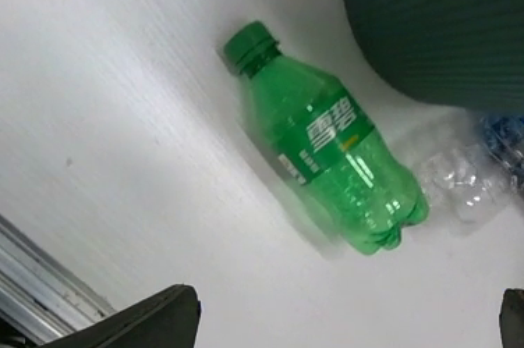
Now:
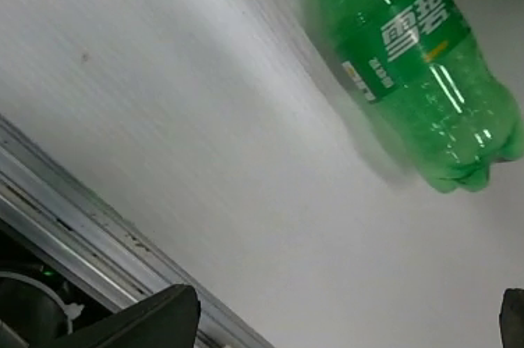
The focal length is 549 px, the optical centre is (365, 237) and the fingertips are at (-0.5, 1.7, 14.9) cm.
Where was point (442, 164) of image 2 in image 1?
[363, 230]
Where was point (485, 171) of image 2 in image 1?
[398, 234]
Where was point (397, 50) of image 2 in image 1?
[320, 143]
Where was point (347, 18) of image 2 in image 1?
[280, 123]
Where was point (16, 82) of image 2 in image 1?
[7, 183]
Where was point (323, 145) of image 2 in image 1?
[265, 223]
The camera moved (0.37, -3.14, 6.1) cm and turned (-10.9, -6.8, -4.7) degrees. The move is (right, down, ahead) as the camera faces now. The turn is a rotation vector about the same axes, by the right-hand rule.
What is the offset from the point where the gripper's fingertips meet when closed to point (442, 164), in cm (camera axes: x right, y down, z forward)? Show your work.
Match in image 1: (363, 230)
Lens distortion: small
Without the rotation = (363, 230) rotated by (10.9, 6.8, 4.7) degrees = (434, 126)
Parallax in y = 126 - 164 = -38 px
Pixels from centre = 126 - 237 = -111 px
Depth = (focal length * move down - pixels from centre * move ahead) / parallax = (549 * (-3.14) - (-111) * 6.1) / (-38) = (-1723.86 - (-677.1)) / (-38) = -1046.76 / (-38) = 27.5 cm
Right of the camera = (x - centre x) * depth / focal length = (442 - 365) * 27.5 / 549 = 3.9 cm
Down from the camera = (y - centre y) * depth / focal length = (164 - 237) * 27.5 / 549 = -3.7 cm
From the fingertips = (right, down, depth) - fingertips = (3.9, -3.7, 27.5) - (-0.5, 1.7, 14.9) = (4.4, -5.4, 12.6) cm
Is that point where the fingertips would close? no
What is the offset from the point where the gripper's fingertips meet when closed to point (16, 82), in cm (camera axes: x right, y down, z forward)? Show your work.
Match in image 1: (7, 183)
Lens distortion: small
Without the rotation = (7, 183) rotated by (10.9, 6.8, 4.7) degrees = (91, 55)
Parallax in x = 91 - 16 = 75 px
Pixels from centre = 91 - 365 = -274 px
Depth = (focal length * move right - pixels from centre * move ahead) / parallax = (549 * 0.37 - (-274) * 6.1) / 75 = (203.13 - (-1671.4)) / 75 = 1874.53 / 75 = 25.0 cm
Right of the camera ~ -16.2 cm
Down from the camera ~ -7.1 cm
From the fingertips = (right, down, depth) - fingertips = (-16.2, -7.1, 25.0) - (-0.5, 1.7, 14.9) = (-15.7, -8.8, 10.1) cm
Is that point where the fingertips would close? no
